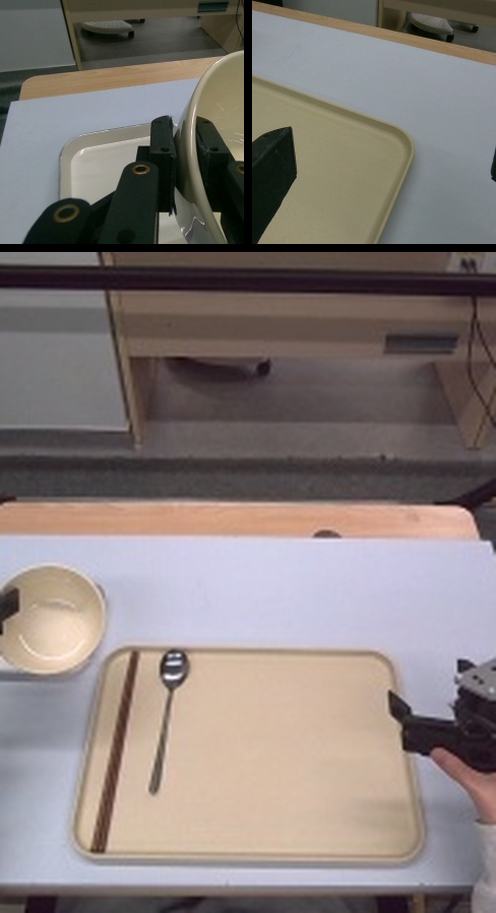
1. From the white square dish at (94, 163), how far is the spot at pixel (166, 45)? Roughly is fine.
around 163 centimetres
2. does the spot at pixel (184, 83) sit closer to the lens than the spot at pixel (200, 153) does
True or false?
false
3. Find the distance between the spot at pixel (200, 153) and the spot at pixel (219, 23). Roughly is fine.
around 192 centimetres
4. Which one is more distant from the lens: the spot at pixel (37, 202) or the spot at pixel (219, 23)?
the spot at pixel (219, 23)
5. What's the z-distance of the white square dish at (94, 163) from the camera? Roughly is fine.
around 27 centimetres
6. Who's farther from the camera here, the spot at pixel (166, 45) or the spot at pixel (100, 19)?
the spot at pixel (166, 45)
